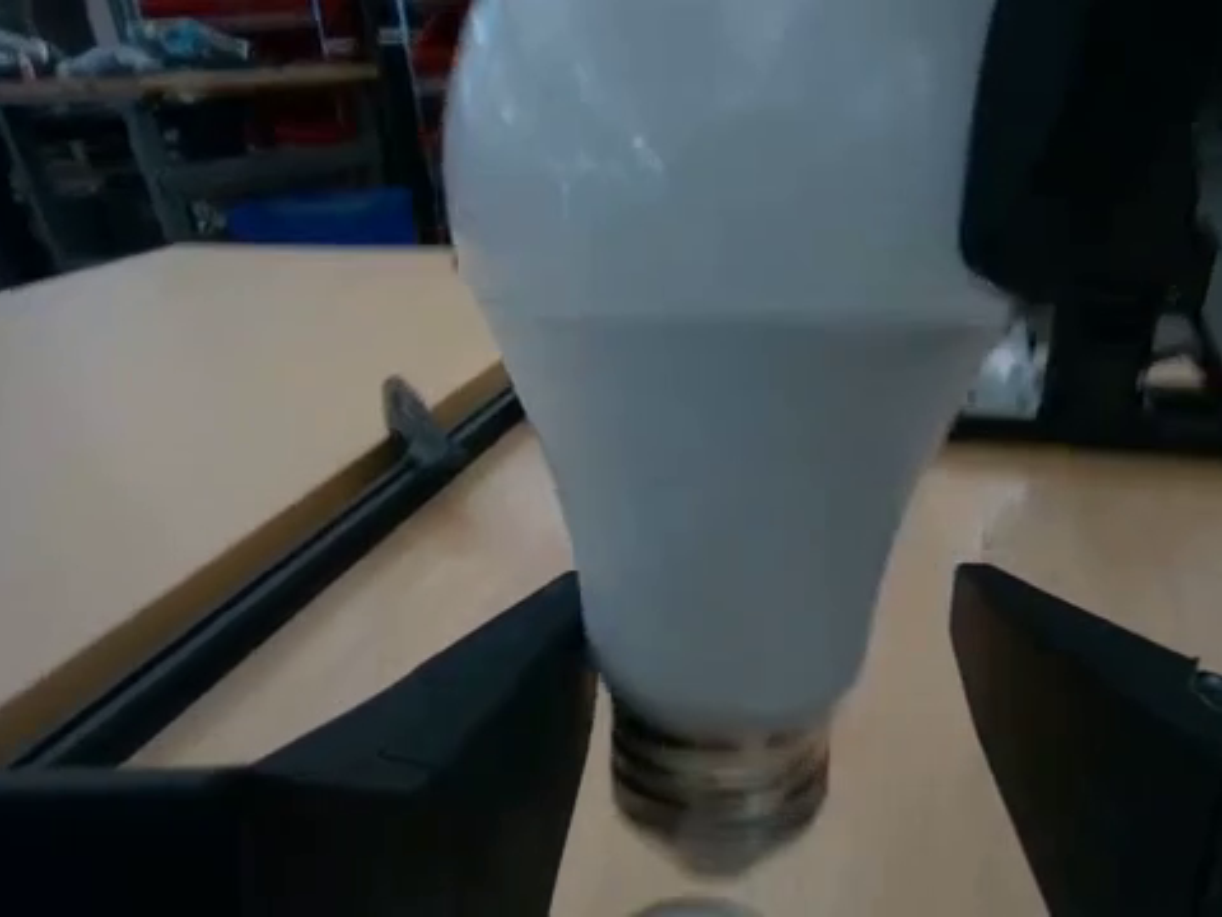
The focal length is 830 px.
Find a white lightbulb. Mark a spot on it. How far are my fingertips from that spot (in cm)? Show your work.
Where the fingertips would meet: at (785, 610), depth ≈ 11.0 cm
White lightbulb: at (716, 383), depth ≈ 7.1 cm
Ahead = object depth - fingertip depth = 7.1 - 11.0 = -3.9 cm
Right of the fingertips ≈ -0.9 cm
Down from the fingertips ≈ -2.6 cm
Straight-line distance = √(ahead² + right² + down²) = √((-3.9)² + (-0.9)² + (-2.6)²) = 4.8 cm
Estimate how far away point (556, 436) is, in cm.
8.2
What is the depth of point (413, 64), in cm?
309.4
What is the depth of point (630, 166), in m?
0.064
